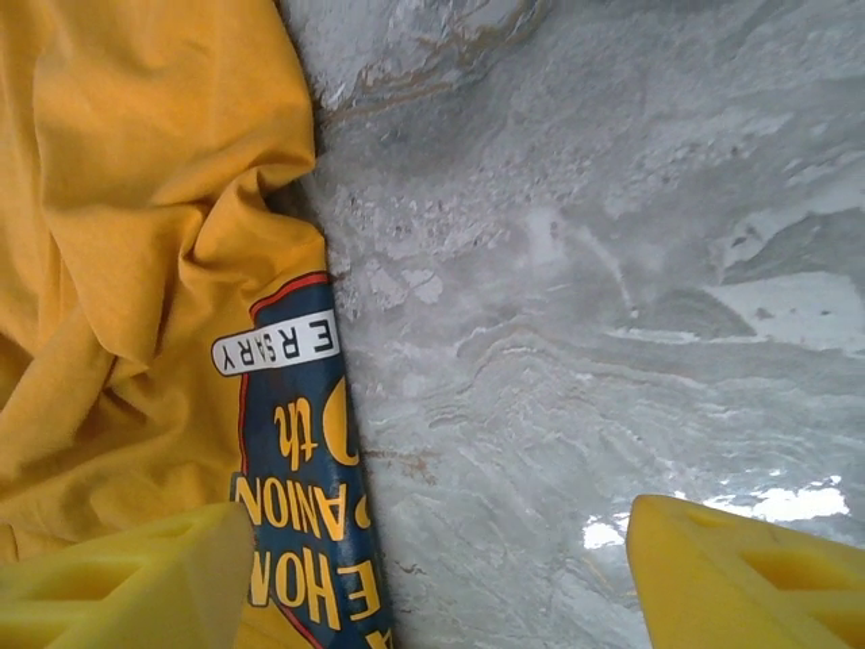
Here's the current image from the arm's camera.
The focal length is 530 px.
Exercise: find the lateral displacement from the fingertips to the printed graphic at pixel (291, 514). (in centimeters) No need to be exact. Don't use digits. Left by six centimetres.
Move the jaws to point at the cloth at pixel (122, 271): how far each way in centimeters? No need to be exact. Don't use digits. Left by twelve centimetres, then up by zero centimetres.
After a 30 centimetres push forward along its pointing axis, is the end effector still shy of the cloth at pixel (122, 271)? Nope.
